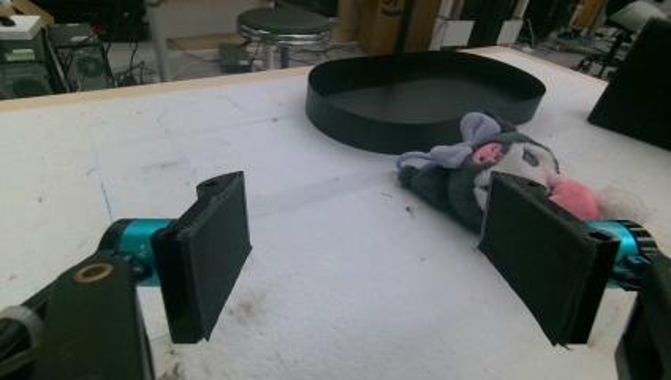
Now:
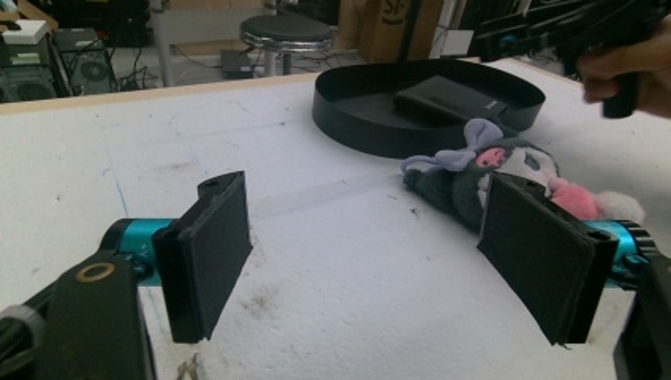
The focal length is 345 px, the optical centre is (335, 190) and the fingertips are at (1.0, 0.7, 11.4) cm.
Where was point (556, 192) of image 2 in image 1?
[555, 189]
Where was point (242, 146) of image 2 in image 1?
[233, 143]
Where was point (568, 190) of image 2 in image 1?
[568, 187]
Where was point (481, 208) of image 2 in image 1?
[479, 207]
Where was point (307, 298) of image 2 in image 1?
[296, 302]
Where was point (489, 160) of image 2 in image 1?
[486, 156]
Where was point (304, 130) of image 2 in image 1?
[297, 126]
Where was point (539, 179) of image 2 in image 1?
[538, 176]
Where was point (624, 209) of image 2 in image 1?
[626, 207]
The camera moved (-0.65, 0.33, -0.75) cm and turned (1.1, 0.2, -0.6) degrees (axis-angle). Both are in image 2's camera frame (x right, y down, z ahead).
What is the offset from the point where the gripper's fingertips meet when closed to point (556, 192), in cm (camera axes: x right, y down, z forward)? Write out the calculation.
Match in image 1: (555, 189)
Lens distortion: small
With the camera's turn undone = (555, 189) rotated by (-1.1, -0.2, 0.6) degrees = (553, 198)
Shift in y = 198 - 192 = 6 px, too small to triangulate
Depth by eye ~ 20.0 cm
Right of the camera = (x - centre x) * depth / focal length = (556 - 335) * 20.0 / 345 = 12.8 cm
Down from the camera = (y - centre y) * depth / focal length = (192 - 190) * 20.0 / 345 = 0.1 cm
Offset = (right, down, depth) - fingertips = (12.8, 0.1, 20.0) - (1.0, 0.7, 11.4) = (11.8, -0.6, 8.6) cm
Between the fingers? no
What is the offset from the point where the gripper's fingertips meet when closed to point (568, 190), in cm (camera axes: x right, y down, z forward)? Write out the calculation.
Match in image 1: (568, 187)
Lens distortion: small
With the camera's turn undone = (568, 187) rotated by (-1.1, -0.2, 0.6) degrees = (566, 196)
Shift in y = 196 - 190 = 6 px, too small to triangulate
Depth by eye ~ 19.7 cm
Right of the camera ~ 13.5 cm
Down from the camera ~ 0.0 cm
Offset = (right, down, depth) - fingertips = (13.5, 0.0, 19.7) - (1.0, 0.7, 11.4) = (12.5, -0.7, 8.3) cm
Between the fingers? no
